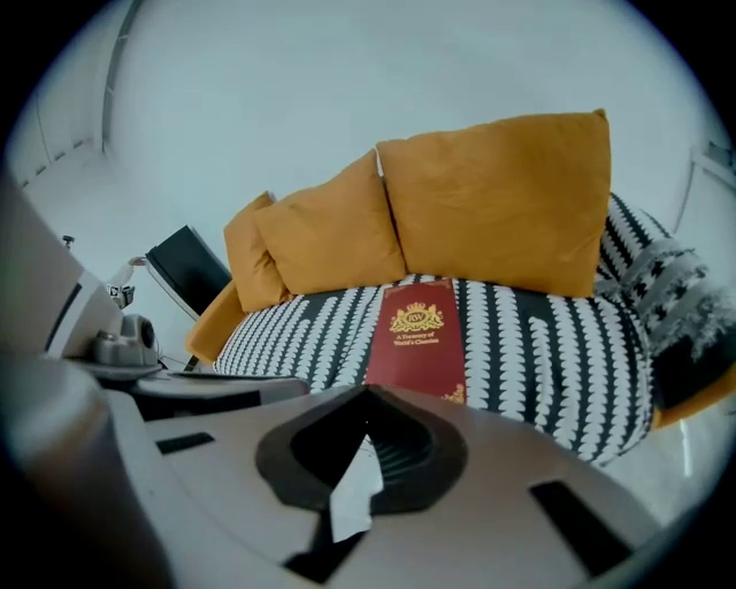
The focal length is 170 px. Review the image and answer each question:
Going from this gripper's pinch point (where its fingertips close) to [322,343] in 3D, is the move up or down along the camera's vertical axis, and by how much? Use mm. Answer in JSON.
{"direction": "down", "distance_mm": 73}

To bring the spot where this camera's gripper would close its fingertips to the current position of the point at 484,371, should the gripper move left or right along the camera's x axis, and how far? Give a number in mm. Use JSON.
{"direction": "right", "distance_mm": 210}

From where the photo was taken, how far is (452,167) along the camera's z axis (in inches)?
10.61

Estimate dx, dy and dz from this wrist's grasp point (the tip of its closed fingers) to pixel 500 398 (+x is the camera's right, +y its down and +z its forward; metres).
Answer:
(0.222, 0.112, 0.116)

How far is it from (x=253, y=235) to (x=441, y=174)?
713mm

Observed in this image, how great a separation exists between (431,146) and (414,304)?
0.336m

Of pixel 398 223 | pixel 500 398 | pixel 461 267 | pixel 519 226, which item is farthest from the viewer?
pixel 398 223

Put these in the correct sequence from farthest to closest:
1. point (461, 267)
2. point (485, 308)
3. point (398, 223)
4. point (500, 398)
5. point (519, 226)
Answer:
1. point (398, 223)
2. point (461, 267)
3. point (485, 308)
4. point (519, 226)
5. point (500, 398)

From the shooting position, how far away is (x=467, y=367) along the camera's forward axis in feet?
0.919

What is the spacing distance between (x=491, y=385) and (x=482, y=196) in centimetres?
34.3

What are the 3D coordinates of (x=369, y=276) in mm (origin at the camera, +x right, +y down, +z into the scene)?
(-2, -68, 534)

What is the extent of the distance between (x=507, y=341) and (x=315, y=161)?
0.778 meters

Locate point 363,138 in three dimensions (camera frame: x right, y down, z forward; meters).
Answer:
(-0.020, -0.510, 0.438)

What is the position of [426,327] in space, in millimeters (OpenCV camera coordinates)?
(106, 55, 319)

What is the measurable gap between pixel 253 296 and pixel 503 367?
0.915m

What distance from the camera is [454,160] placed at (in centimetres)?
26.0

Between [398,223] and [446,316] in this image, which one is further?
[398,223]

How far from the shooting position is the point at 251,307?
0.770 m

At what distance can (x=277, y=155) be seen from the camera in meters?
0.518

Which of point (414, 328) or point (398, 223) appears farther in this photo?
point (398, 223)

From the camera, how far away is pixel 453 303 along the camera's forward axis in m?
0.327

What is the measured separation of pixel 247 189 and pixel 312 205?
52.7 cm

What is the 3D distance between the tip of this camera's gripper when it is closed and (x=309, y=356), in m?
0.398

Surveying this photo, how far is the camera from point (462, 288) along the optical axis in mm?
406

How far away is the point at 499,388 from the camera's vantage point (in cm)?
23.3

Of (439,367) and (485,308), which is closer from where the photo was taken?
(439,367)

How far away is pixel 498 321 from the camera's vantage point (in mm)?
310
